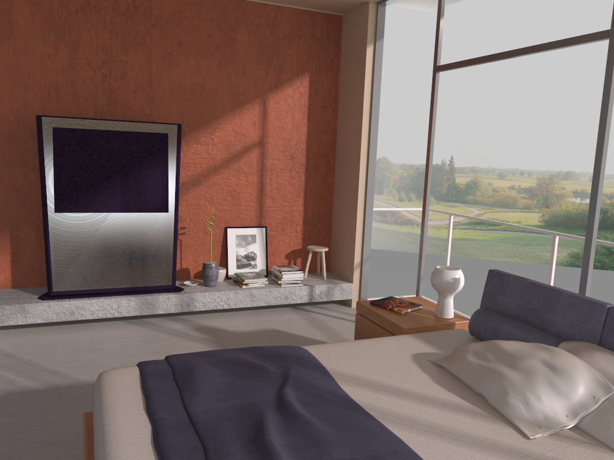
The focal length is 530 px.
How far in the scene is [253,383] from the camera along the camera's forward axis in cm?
239

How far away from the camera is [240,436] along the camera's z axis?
1940mm

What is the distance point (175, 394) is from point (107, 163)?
2998 millimetres

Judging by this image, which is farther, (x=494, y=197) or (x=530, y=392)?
(x=494, y=197)

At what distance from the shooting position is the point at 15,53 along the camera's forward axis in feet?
15.3

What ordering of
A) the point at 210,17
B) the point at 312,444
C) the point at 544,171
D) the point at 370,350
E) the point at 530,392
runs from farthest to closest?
the point at 544,171 > the point at 210,17 > the point at 370,350 > the point at 530,392 > the point at 312,444

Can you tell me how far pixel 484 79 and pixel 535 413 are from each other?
2060 centimetres

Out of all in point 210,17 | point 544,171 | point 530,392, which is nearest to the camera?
point 530,392

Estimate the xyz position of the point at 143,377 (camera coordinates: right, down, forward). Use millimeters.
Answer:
(-754, 679, 2453)

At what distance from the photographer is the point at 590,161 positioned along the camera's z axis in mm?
20076

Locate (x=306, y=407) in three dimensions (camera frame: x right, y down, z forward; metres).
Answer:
(0.00, 0.73, 2.19)

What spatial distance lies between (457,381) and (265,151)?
3695 millimetres

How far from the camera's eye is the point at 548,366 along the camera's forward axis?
2.34 m

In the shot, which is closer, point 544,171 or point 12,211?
point 12,211

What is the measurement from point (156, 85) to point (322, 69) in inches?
71.0

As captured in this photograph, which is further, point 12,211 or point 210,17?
point 210,17

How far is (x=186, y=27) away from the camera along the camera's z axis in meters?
5.20

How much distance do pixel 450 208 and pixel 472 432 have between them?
20.4 m

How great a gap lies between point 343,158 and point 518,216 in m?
17.1

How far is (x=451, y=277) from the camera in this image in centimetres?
352

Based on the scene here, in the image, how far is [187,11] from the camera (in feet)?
17.0

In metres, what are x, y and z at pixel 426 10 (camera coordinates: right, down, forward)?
(1.24, -2.29, 5.54)

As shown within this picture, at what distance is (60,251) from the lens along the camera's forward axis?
463cm
